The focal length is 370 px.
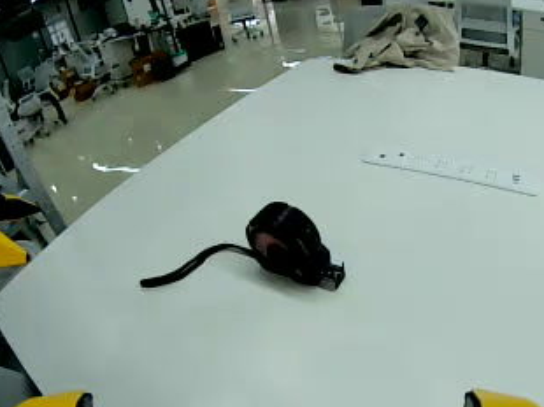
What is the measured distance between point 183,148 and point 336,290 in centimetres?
53.7

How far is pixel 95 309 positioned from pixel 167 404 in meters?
0.196

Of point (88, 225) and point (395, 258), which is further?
point (88, 225)

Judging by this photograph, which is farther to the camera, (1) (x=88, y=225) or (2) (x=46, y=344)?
(1) (x=88, y=225)

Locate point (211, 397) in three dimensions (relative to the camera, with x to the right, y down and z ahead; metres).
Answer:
(-0.061, 0.189, 0.325)

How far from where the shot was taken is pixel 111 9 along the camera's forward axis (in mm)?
5403

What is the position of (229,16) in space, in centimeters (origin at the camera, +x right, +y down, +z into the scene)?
(-68.7, -296.0, 532.3)

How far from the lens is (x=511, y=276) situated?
0.357 meters

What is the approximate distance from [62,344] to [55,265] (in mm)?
191

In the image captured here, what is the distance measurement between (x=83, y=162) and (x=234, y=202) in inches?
112.68

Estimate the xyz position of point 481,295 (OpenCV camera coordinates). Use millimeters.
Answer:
(229, 98, 350)

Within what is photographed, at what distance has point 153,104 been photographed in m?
3.738

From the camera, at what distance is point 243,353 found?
1.184ft

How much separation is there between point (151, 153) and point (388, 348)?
2.615 metres

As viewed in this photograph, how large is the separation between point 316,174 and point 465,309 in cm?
33.7

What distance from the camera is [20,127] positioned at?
395.5 cm

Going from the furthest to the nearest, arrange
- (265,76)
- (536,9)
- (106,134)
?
(265,76)
(106,134)
(536,9)

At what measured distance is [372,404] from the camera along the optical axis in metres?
0.288

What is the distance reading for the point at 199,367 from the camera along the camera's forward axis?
0.357m

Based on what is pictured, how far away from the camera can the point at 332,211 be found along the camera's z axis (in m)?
0.521

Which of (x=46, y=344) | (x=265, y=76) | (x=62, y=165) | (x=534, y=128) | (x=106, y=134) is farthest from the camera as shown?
(x=265, y=76)

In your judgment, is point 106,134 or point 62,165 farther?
point 106,134

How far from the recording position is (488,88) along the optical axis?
0.794 metres
